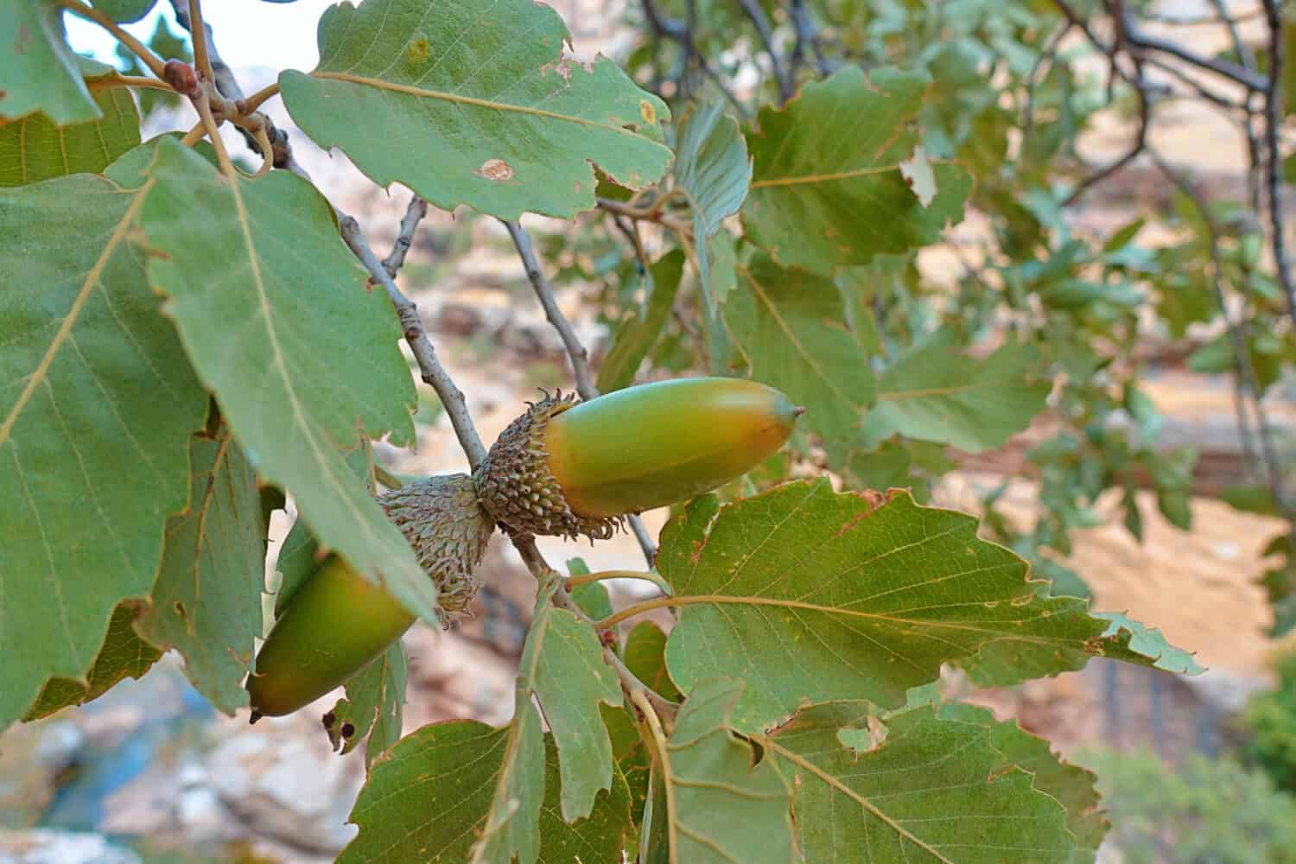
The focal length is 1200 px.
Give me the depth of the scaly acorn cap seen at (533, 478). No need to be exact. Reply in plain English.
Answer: I'd say 6 in.
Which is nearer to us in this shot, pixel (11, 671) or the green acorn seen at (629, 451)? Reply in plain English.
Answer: Pixel (11, 671) sits closer.
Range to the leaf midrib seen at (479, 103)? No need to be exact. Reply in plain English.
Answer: Roughly 6 in.
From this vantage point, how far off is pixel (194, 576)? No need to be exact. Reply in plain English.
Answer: Estimated at 5 in.
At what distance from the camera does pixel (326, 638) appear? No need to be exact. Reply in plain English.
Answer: Estimated at 6 in.
